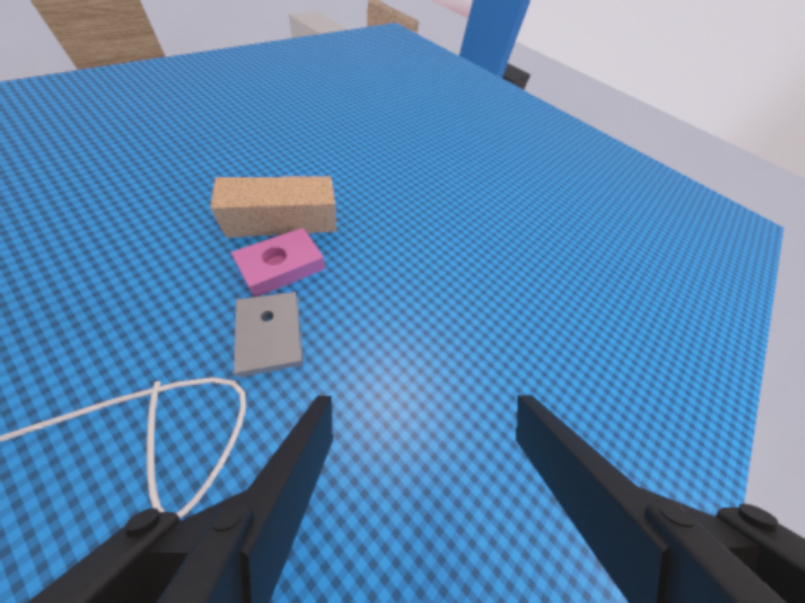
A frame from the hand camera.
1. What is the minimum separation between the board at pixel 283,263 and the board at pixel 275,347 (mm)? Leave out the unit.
6
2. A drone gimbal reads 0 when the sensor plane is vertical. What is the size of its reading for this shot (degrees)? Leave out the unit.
57
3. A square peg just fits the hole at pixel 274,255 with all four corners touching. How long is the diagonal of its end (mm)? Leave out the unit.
20
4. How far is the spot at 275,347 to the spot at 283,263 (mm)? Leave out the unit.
74
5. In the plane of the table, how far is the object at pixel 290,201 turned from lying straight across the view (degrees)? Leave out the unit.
13
